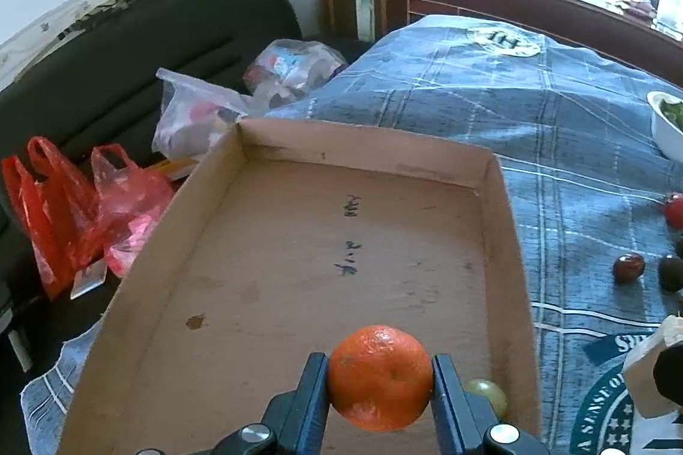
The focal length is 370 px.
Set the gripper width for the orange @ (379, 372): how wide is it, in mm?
approx. 31 millimetres

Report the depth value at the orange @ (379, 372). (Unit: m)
approx. 0.102 metres

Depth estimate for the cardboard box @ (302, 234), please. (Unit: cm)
approx. 23.8 centimetres

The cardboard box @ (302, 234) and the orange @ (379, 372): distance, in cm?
approx. 15.4 centimetres

